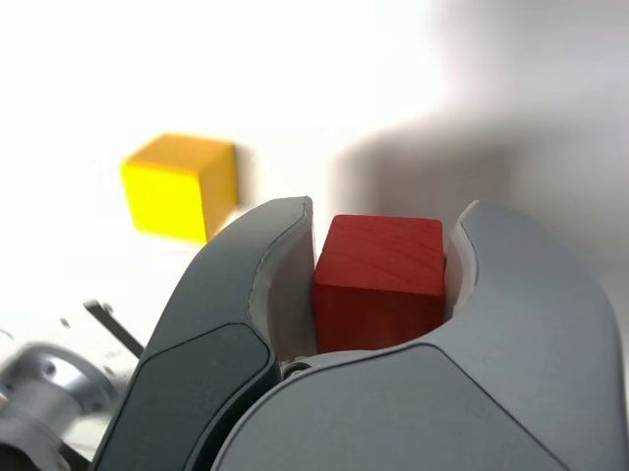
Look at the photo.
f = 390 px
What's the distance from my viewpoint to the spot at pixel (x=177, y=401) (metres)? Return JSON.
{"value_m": 0.064}
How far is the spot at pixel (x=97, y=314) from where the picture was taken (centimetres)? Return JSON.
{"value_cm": 32.0}
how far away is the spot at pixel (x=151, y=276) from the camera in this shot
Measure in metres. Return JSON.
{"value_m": 0.275}
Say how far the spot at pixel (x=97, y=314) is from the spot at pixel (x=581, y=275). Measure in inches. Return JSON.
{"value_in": 13.5}
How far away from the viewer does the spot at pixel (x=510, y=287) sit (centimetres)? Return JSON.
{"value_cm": 7.3}
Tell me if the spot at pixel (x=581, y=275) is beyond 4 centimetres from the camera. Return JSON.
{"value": true}
